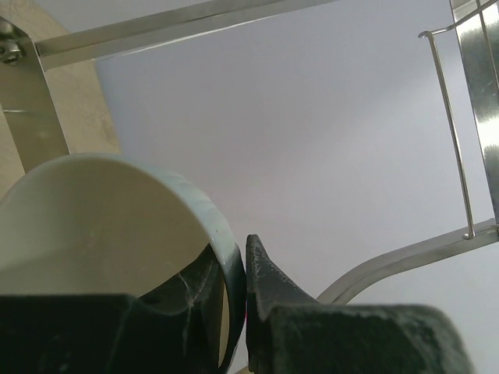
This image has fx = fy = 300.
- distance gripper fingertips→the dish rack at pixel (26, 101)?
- 15.6cm
